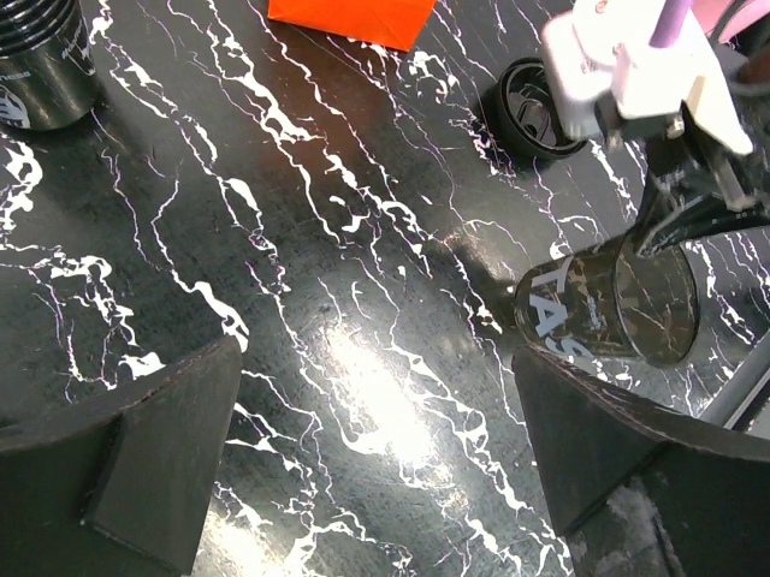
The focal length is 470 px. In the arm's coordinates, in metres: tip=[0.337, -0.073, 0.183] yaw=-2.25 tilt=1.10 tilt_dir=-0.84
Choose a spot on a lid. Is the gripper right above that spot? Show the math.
Lid: at (531, 126)
Where the gripper would land: (305, 372)
Offset right in the picture: about 0.179 m
Offset up in the picture: about 0.209 m
Picture right, in the arm's axes = (cos(yaw), sin(yaw)) = (cos(-2.25), sin(-2.25)) = (-0.628, -0.778)
Picture up, in the arm's axes = (-sin(yaw), cos(yaw)) = (0.778, -0.628)
Move = offset right * picture right + offset up * picture up = 0.179 * (-0.628, -0.778) + 0.209 * (0.778, -0.628) = (0.050, -0.271) m
New position = tip + move = (0.337, -0.073) + (0.050, -0.271) = (0.387, -0.344) m
Distance to move = sqrt(0.050^2 + (-0.271)^2) = 0.276 m
Lined up (within 0.02 m)? 0.276 >= 0.02, so no
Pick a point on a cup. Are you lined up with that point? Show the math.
Cup: at (603, 301)
Where the gripper would land: (305, 372)
Offset right in the picture: about 0.147 m
Offset up in the picture: about 0.038 m
Picture right, in the arm's axes = (cos(yaw), sin(yaw)) = (cos(-2.25), sin(-2.25)) = (-0.628, -0.778)
Picture up, in the arm's axes = (-sin(yaw), cos(yaw)) = (0.778, -0.628)
Move = offset right * picture right + offset up * picture up = 0.147 * (-0.628, -0.778) + 0.038 * (0.778, -0.628) = (-0.063, -0.138) m
New position = tip + move = (0.337, -0.073) + (-0.063, -0.138) = (0.274, -0.211) m
Distance to move = sqrt((-0.063)^2 + (-0.138)^2) = 0.152 m
Lined up (within 0.02 m)? 0.152 >= 0.02, so no
